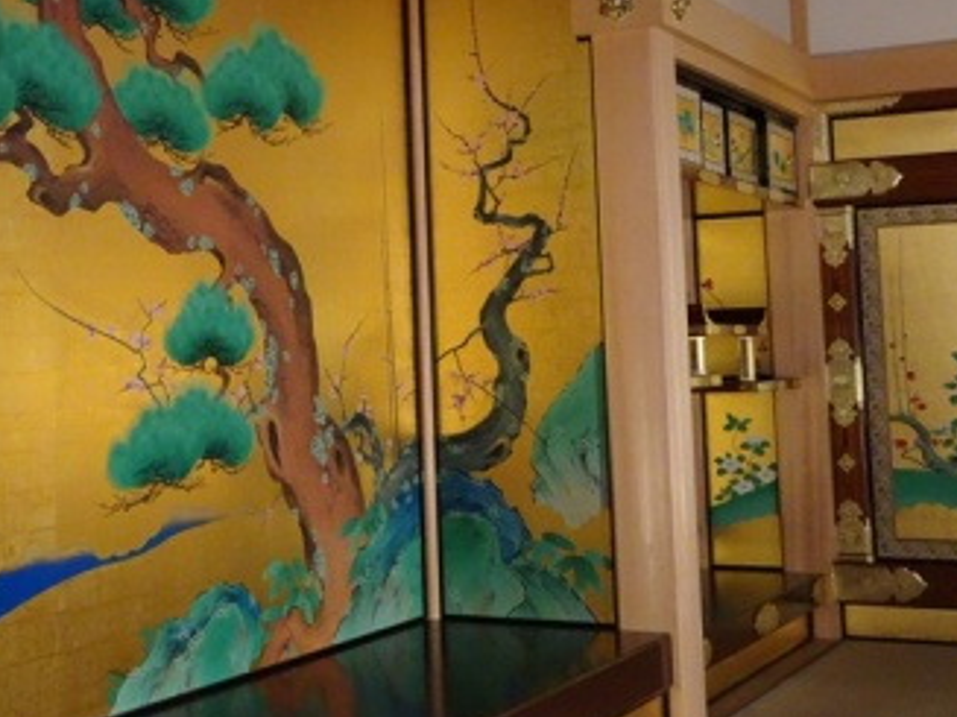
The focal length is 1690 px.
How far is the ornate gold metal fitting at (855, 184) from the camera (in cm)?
685.9
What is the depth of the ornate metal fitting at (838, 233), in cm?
671.0
